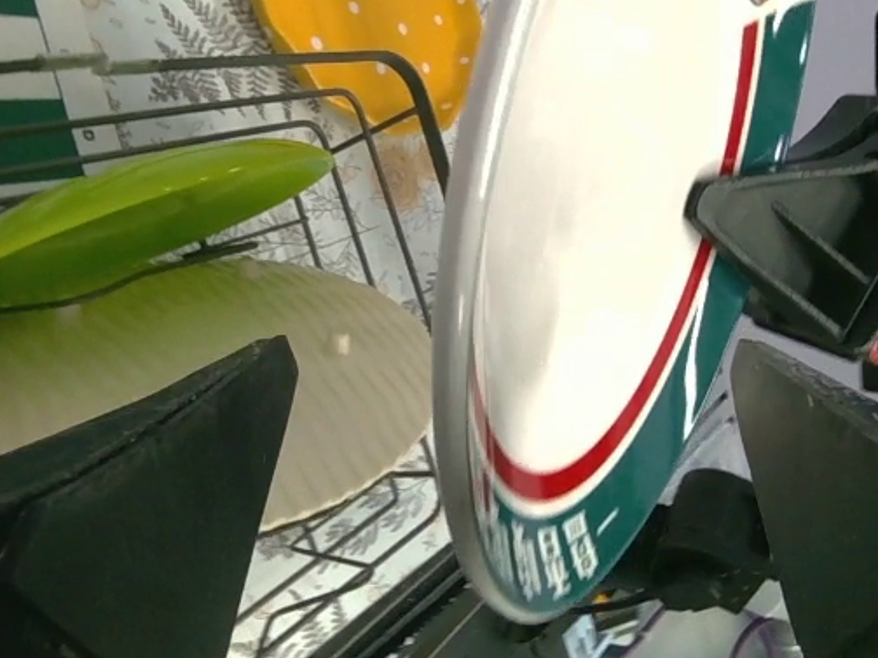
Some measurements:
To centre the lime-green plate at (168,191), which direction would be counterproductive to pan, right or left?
Right.

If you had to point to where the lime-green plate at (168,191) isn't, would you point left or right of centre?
Right.

